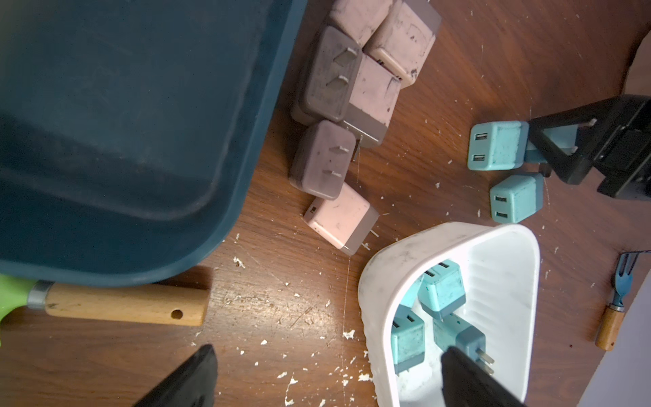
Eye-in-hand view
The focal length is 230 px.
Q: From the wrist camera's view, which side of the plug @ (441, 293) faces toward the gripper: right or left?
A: Left.
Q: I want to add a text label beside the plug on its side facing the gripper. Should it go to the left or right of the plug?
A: Left.
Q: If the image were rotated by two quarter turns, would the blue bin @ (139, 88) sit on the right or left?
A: Right.
